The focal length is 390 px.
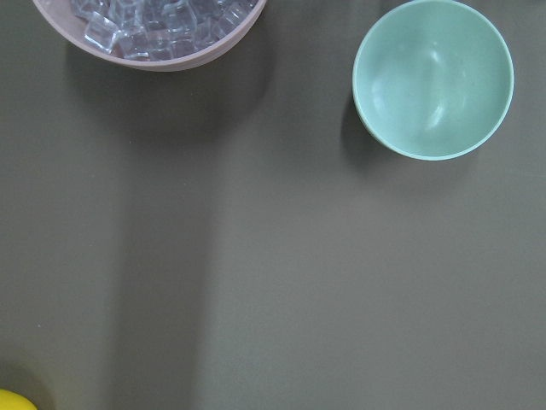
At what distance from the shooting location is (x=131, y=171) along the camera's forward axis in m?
0.388

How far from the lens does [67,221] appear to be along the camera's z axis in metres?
0.388

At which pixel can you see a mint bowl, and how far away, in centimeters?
(432, 78), 37.9 centimeters

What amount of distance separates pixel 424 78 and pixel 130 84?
0.285m

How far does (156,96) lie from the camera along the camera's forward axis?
38.6cm

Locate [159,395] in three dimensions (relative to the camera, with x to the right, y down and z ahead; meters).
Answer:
(-0.114, 0.191, 0.392)

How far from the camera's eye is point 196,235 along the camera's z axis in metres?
0.390

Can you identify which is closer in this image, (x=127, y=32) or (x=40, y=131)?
(x=127, y=32)

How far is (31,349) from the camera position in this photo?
15.34 inches

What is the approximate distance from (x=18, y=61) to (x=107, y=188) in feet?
0.498

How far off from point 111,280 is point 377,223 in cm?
26.9

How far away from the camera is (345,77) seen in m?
0.388

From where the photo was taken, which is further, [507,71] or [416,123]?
[416,123]

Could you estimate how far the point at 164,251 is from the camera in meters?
0.389

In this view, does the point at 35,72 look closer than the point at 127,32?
No

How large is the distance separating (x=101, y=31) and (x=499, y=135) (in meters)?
0.380

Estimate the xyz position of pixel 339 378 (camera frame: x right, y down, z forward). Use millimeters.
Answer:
(66, 174, 393)

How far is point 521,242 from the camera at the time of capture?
393 millimetres
